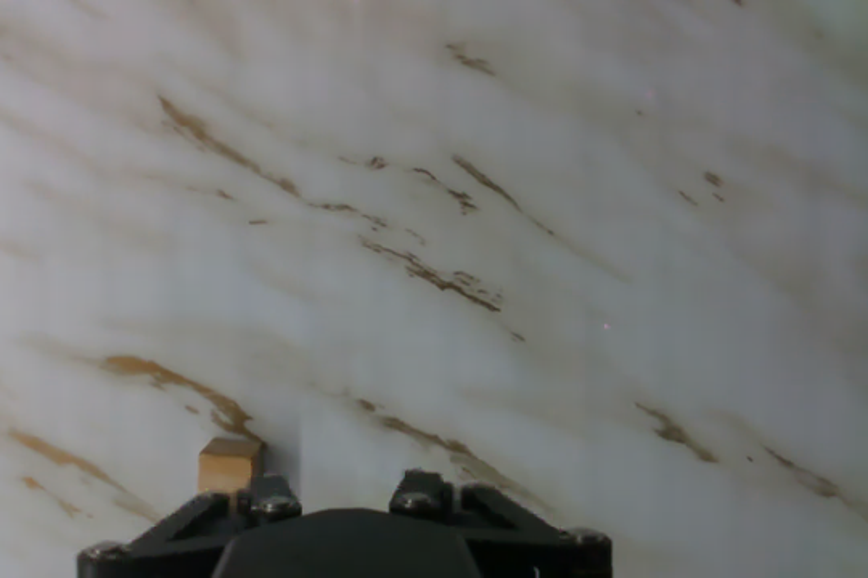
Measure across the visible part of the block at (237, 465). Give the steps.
Real size ≈ 3.3 cm
Edges: (200, 465), (261, 465)
Size in pixels = 261 - 200 = 61 px
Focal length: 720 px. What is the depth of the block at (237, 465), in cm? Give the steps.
Distance = focal length · real size / size in pixels = 720 · 3.3 / 61 = 39.0 cm
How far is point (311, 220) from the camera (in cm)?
41.7
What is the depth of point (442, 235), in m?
0.41
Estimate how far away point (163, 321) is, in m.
0.43
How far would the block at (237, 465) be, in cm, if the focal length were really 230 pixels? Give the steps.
Distance = focal length · real size / size in pixels = 230 · 3.3 / 61 = 12.4 cm
